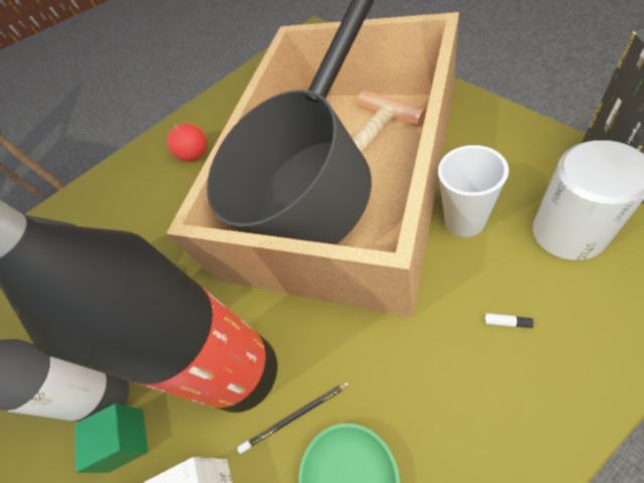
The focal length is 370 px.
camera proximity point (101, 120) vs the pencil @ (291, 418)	the pencil @ (291, 418)
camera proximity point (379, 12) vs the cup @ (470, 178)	the cup @ (470, 178)
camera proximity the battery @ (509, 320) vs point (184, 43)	the battery @ (509, 320)
